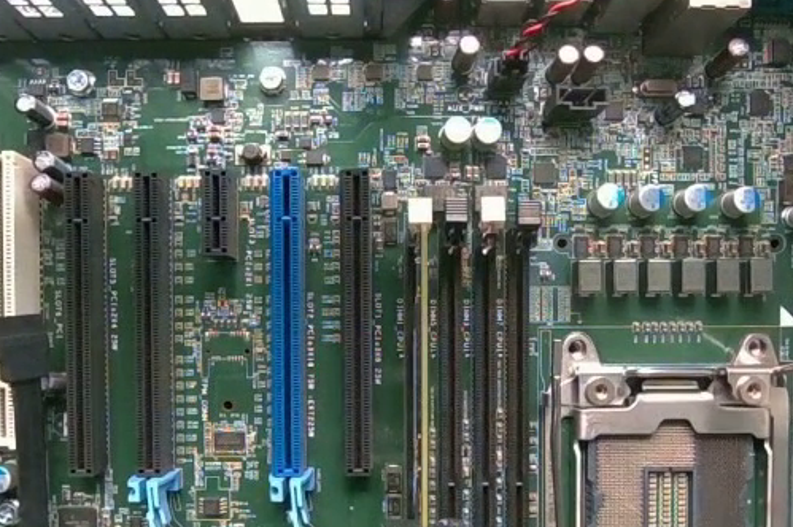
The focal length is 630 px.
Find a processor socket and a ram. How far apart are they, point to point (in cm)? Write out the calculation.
Processor socket: pixel (669, 480), depth: about 19.1 cm
Ram: pixel (426, 400), depth: about 18.3 cm
Offset across the image: about 7.9 cm
Depth offset = 19.1 - 18.3 = 0.8 cm
Straight-line distance = sqrt(offset across the image^2 + depth offset^2) = sqrt(7.9^2 + 0.8^2) = 7.9 cm
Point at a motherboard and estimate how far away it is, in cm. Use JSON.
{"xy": [242, 384], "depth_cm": 19.2}
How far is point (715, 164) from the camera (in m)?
0.19
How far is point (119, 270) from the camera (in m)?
0.19
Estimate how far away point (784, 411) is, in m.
0.19
